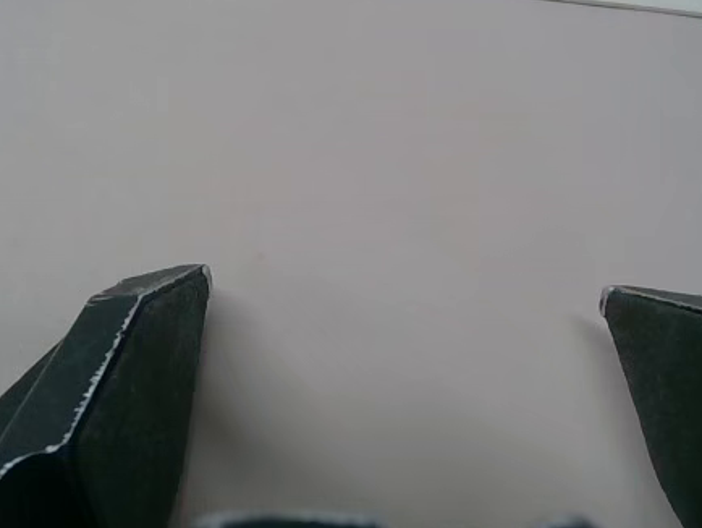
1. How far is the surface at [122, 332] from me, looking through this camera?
Close to 6.8 centimeters.
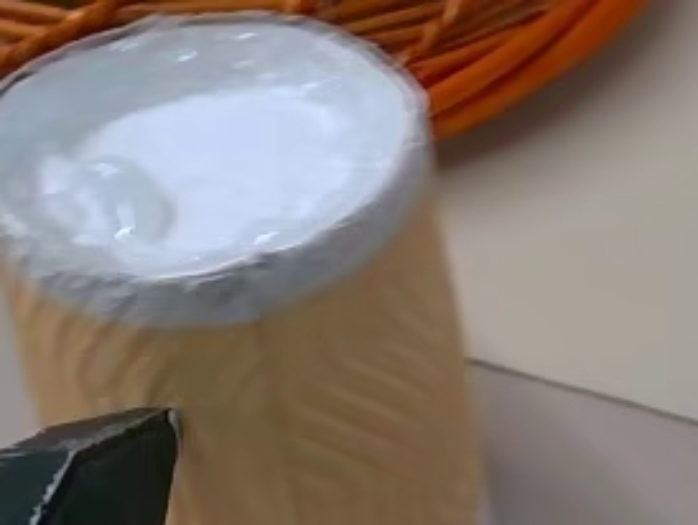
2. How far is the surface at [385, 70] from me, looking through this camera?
Close to 13.2 centimeters.
